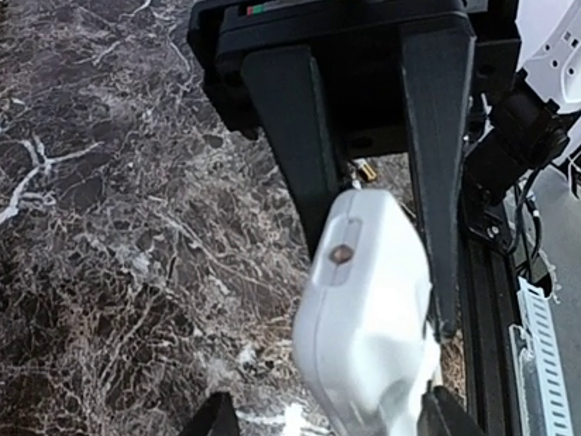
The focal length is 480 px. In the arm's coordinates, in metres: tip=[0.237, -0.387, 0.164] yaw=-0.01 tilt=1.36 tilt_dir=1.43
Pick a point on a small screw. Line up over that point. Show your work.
Small screw: pixel (344, 251)
Spot straight below the gripper: (329, 410)
Gap right in the picture ≈ -0.009 m, after correcting for the viewing angle (in raw pixels, the point is right of the landing spot)
Gap up in the picture ≈ 0.024 m
Picture right, in the arm's axes = (cos(yaw), sin(yaw)) = (cos(-0.01), sin(-0.01)) = (1.000, -0.010)
Picture up, in the arm's axes = (-sin(yaw), cos(yaw)) = (0.010, 1.000)
Move = gap right × picture right + gap up × picture up = -0.009 × (1.000, -0.010) + 0.024 × (0.010, 1.000) = (-0.009, 0.024) m
Goal = tip + move = (0.237, -0.387) + (-0.009, 0.024) = (0.228, -0.363) m
Distance to move = √((-0.009)² + 0.024²) = 0.026 m
Already lined up (within 0.02 m)? 0.026 ≥ 0.02, so no
